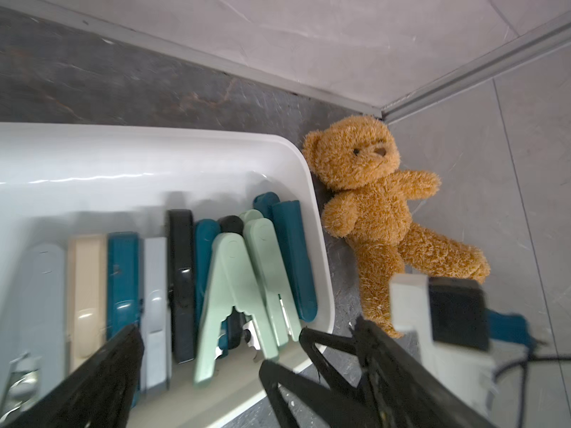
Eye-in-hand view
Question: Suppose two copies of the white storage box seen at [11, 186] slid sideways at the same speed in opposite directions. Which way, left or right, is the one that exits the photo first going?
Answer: left

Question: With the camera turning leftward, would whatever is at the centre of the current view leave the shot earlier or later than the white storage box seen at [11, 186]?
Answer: earlier

